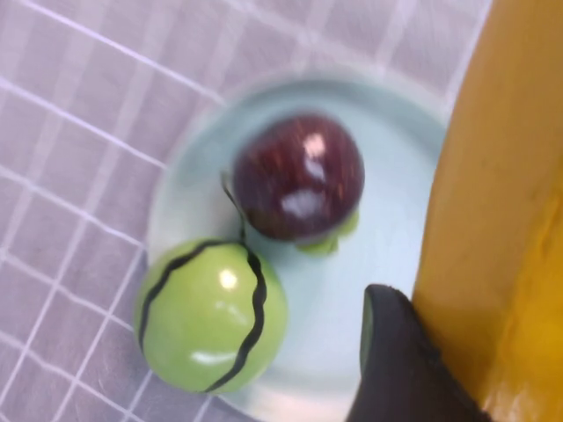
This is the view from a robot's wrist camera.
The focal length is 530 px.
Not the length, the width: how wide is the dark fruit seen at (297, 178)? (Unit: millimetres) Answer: 64 millimetres
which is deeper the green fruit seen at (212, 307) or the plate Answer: the plate
